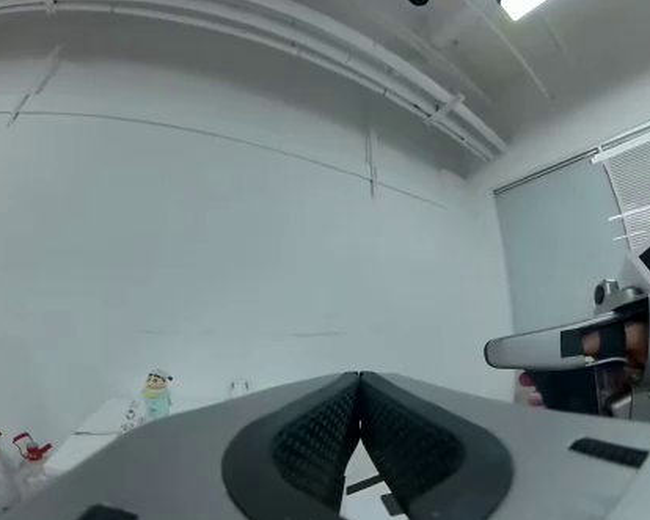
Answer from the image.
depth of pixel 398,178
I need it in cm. About 170.6 cm
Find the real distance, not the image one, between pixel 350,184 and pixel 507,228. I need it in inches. About 56.5 in
